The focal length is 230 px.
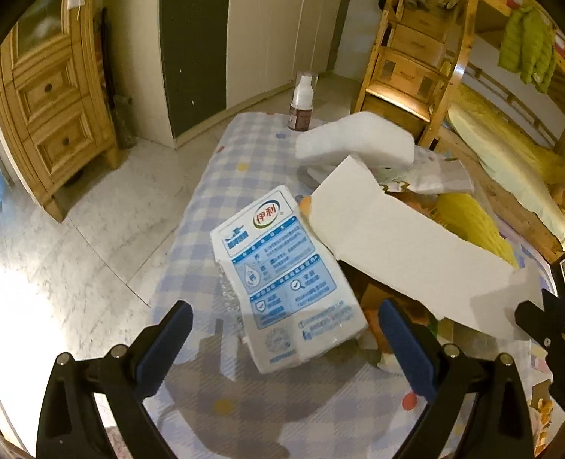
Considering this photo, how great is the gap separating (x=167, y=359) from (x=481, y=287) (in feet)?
0.66

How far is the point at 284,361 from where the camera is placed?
11.0cm

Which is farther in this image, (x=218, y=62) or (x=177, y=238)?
(x=218, y=62)

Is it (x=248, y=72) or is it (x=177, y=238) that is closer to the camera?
(x=177, y=238)

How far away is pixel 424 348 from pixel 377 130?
154 millimetres

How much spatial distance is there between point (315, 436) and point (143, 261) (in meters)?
0.70

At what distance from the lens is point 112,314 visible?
51.4cm

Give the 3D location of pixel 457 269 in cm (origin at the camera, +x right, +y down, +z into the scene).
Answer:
(13.0, 2.8, 13.4)

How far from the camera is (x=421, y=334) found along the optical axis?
0.236 feet

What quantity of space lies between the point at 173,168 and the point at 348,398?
1011 mm

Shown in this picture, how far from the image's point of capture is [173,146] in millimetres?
979

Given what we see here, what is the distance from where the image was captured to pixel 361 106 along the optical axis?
1219mm

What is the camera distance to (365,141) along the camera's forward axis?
0.522 ft

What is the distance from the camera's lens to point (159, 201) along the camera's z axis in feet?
2.58

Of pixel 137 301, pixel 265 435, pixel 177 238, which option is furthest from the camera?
pixel 137 301

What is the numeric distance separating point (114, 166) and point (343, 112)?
146.0cm

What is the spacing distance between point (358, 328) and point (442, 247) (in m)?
0.10

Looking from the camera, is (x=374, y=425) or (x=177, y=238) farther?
(x=177, y=238)

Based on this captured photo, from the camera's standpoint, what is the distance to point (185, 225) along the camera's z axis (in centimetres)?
22.3

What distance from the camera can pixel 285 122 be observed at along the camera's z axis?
352mm

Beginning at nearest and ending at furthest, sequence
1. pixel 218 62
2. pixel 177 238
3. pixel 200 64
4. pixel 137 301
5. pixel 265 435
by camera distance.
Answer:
pixel 265 435 → pixel 177 238 → pixel 137 301 → pixel 200 64 → pixel 218 62

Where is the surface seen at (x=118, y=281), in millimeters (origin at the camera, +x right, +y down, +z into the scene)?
(-520, 156, 579)

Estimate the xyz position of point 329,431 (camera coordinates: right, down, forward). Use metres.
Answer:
(0.032, 0.140, 0.111)
